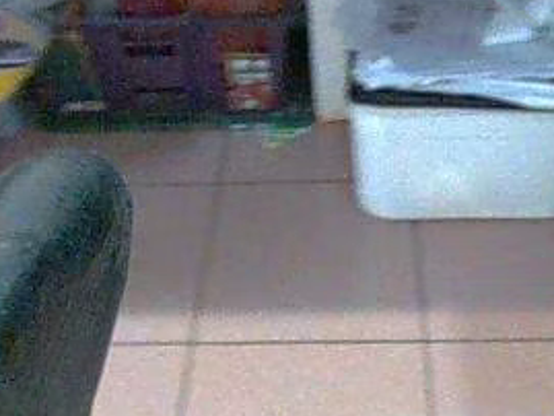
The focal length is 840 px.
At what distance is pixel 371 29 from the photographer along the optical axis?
940 mm

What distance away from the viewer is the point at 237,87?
1200 mm

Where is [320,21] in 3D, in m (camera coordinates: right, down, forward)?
(0.059, -0.248, 1.101)

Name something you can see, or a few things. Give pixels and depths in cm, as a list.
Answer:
- white bin [480, 126]: 92.7 cm

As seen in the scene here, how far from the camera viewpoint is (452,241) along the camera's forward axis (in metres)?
1.029

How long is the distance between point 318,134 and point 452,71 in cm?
32.8

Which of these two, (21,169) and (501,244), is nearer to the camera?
(21,169)

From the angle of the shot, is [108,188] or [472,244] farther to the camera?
[472,244]

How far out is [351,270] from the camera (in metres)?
1.015

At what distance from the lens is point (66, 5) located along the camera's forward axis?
116.7 centimetres

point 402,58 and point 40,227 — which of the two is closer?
point 40,227

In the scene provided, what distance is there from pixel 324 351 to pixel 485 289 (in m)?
0.204

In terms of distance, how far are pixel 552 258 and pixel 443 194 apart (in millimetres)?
153

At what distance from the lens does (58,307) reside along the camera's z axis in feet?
0.258

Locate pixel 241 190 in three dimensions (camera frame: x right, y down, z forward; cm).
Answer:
(-4.4, -2.4, 112.3)

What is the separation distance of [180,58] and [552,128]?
525 mm

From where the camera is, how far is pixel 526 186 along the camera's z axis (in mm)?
995

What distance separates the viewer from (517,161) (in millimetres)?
962
